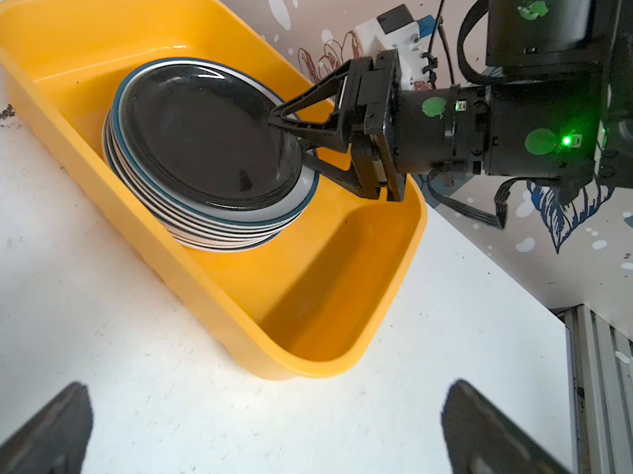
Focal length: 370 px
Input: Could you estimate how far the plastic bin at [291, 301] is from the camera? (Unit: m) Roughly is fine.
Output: 0.32 m
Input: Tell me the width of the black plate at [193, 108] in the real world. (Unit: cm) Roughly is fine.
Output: 15 cm
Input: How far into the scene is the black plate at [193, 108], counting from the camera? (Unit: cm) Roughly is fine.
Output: 32 cm
